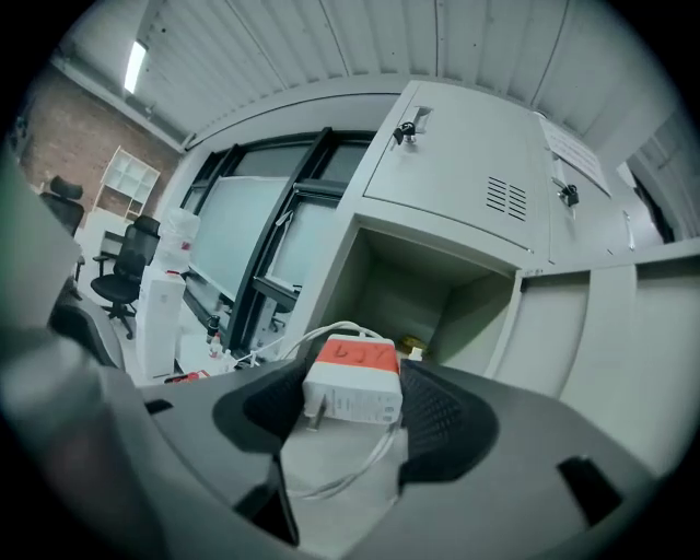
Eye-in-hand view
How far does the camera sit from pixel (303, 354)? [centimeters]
The camera is 23.5 cm from pixel (303, 354).
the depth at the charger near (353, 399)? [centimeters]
I'd estimate 7.6 cm.
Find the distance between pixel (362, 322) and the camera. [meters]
Maybe 0.613 m.
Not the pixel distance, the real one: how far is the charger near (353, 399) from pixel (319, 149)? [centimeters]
176.1 cm or so.
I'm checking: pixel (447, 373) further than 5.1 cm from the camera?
yep
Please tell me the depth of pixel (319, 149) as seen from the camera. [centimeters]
It's 127.0 cm away.
